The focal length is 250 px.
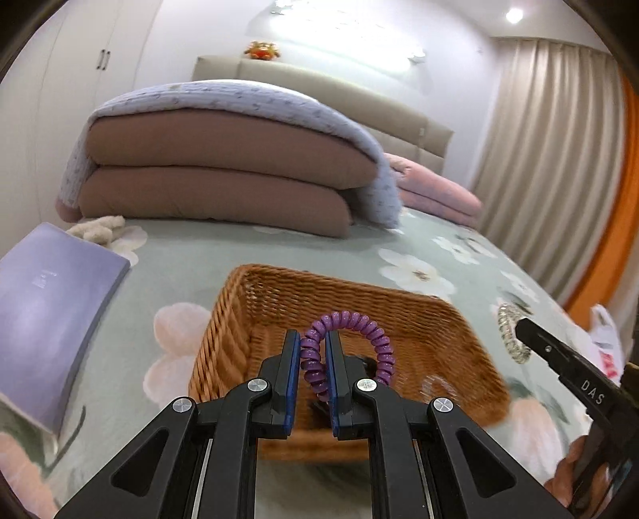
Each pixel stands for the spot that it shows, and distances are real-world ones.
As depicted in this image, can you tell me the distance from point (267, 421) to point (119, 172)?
1.700ft

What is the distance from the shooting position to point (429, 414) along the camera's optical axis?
6.3cm

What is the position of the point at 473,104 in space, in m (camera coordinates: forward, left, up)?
(1.466, -1.423, 1.507)

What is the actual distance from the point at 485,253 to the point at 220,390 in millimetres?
1123

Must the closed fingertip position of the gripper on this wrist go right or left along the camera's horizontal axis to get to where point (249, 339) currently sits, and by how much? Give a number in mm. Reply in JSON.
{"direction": "left", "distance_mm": 66}

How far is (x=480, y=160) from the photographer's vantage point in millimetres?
1699

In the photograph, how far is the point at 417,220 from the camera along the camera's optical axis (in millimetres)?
951

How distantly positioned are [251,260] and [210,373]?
0.852 feet

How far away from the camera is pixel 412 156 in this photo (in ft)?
5.072

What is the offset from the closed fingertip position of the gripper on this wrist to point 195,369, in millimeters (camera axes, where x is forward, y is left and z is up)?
(7, 77, -28)

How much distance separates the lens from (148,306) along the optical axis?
0.241 meters

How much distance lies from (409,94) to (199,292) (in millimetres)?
2002

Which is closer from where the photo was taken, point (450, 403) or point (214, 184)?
point (450, 403)

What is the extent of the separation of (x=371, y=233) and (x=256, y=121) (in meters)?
0.398

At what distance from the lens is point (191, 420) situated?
60mm

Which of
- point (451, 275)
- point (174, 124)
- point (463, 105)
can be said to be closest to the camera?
point (174, 124)

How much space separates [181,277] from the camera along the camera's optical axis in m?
0.302

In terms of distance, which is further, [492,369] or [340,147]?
[340,147]

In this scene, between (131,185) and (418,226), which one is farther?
(418,226)

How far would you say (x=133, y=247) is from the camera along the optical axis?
1.057 feet

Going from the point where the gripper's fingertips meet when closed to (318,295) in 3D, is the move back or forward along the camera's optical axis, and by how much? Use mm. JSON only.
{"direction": "forward", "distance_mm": 140}

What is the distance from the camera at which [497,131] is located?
56.63 inches

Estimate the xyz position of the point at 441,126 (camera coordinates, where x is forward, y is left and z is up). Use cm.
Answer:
(146.3, -97.7, 112.5)

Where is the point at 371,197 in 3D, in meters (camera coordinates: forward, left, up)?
(0.585, -0.141, 0.188)

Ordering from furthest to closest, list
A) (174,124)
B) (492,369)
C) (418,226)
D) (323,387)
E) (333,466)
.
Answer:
(418,226) > (174,124) > (492,369) > (333,466) > (323,387)

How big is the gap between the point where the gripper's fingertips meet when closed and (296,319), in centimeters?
14.4

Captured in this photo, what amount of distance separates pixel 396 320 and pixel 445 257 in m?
0.472
